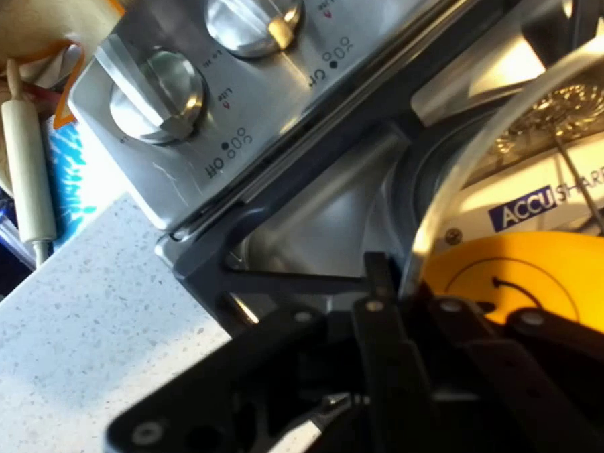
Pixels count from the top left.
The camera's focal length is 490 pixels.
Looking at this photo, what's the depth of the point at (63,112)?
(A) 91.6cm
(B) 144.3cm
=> A
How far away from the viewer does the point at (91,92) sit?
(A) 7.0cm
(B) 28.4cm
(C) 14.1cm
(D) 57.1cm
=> B
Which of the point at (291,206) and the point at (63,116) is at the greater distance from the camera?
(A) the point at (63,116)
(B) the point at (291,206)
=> A
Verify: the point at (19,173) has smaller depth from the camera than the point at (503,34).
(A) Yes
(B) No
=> B
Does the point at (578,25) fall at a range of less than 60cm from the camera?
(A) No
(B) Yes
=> B
